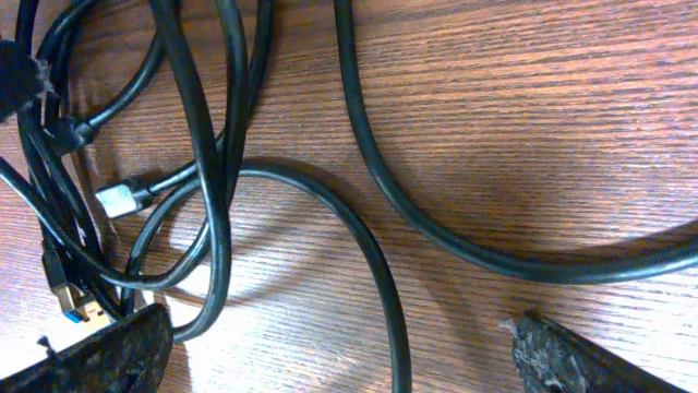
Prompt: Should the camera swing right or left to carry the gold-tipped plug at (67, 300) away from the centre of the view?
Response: Right.

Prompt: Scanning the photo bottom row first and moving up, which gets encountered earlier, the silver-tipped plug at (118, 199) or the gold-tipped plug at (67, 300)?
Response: The gold-tipped plug.

